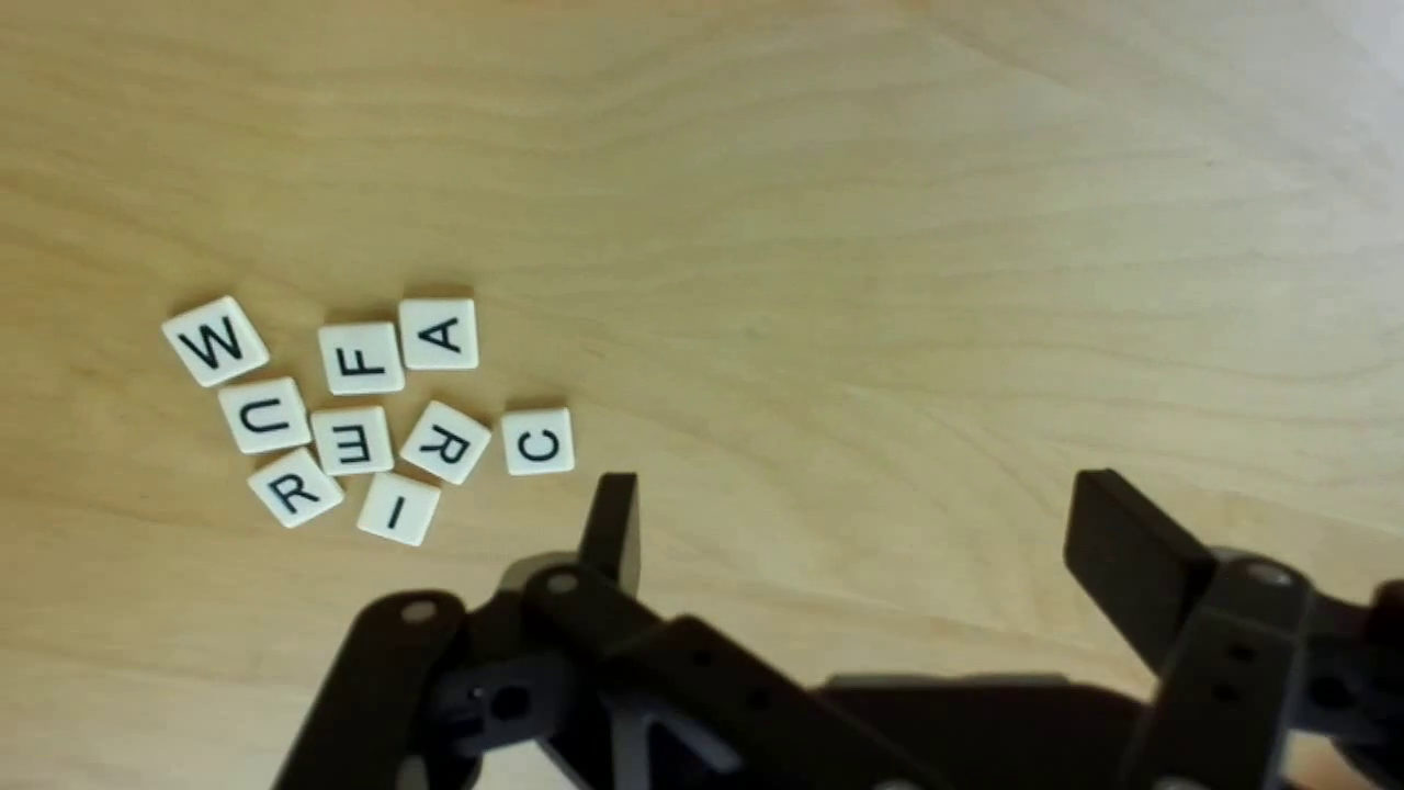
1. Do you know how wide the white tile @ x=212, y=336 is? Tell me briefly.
I'd say 2.0 centimeters.
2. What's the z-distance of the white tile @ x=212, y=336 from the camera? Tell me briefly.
Roughly 20.4 centimeters.
